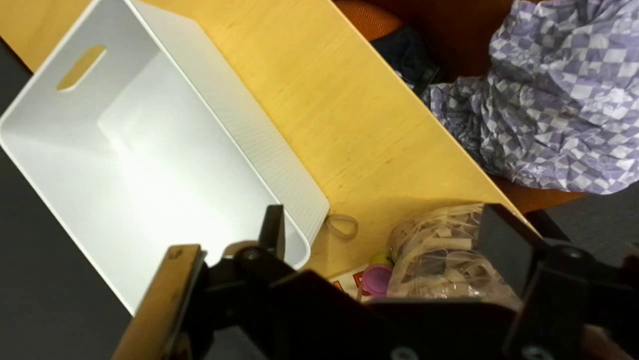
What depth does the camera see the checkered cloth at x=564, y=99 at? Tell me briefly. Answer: Maybe 41.1 cm.
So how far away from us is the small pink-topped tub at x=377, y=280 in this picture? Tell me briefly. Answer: It's roughly 52.0 cm from the lens.
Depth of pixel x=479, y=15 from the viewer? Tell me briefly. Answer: Close to 55.2 cm.
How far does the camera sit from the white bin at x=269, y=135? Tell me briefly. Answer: I'd say 50.9 cm.
